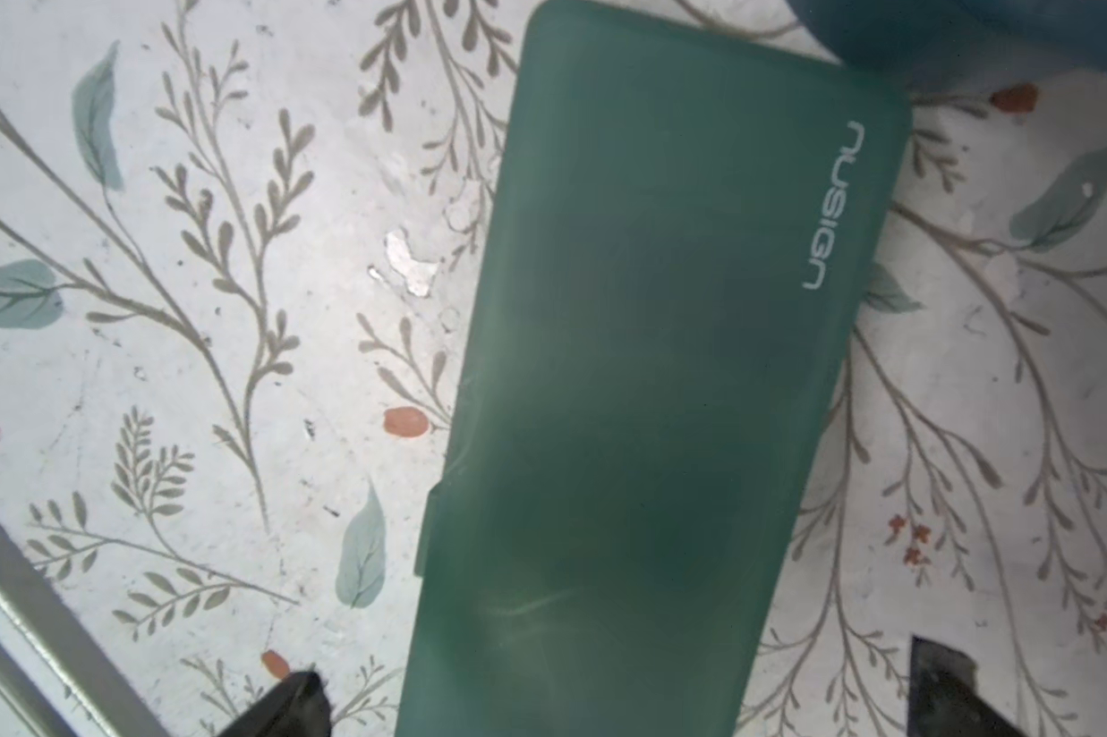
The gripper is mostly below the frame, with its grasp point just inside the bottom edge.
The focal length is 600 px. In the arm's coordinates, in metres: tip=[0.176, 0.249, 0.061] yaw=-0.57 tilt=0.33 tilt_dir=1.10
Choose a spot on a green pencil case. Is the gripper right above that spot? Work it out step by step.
Green pencil case: pixel (701, 160)
Spot straight below the gripper: (627, 621)
Offset right in the image: about 0.012 m
Offset up in the image: about 0.083 m
Image right, in the arm's axes = (cos(yaw), sin(yaw)) = (cos(-0.57), sin(-0.57)) = (0.842, -0.540)
Image up, in the arm's axes = (-sin(yaw), cos(yaw)) = (0.540, 0.842)
Move = offset right * image right + offset up * image up = 0.012 * (0.842, -0.540) + 0.083 * (0.540, 0.842) = (0.055, 0.063) m
New position = tip + move = (0.176, 0.249) + (0.055, 0.063) = (0.231, 0.312) m
Length of the move = sqrt(0.055^2 + 0.063^2) = 0.084 m
Lined up (within 0.02 m)? 0.084 >= 0.02, so no
